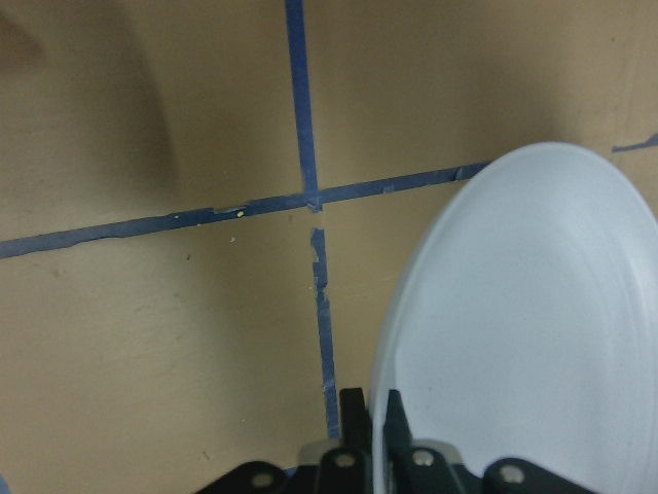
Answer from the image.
> Tell me by how much the surface at (117, 352) is farther from the camera than the surface at (28, 215).
about 4.9cm
> Tell me by how much the surface at (200, 462) is farther from the camera than the surface at (322, 235).
about 5.0cm
> Depth check: which is nearer the camera, the surface at (552, 356) or the surface at (521, 86)?
the surface at (552, 356)
> What distance is the surface at (402, 266) from the camera at?
about 35.2cm
> Using depth, how far is the surface at (200, 462) from the surface at (322, 235)?
about 20.7cm
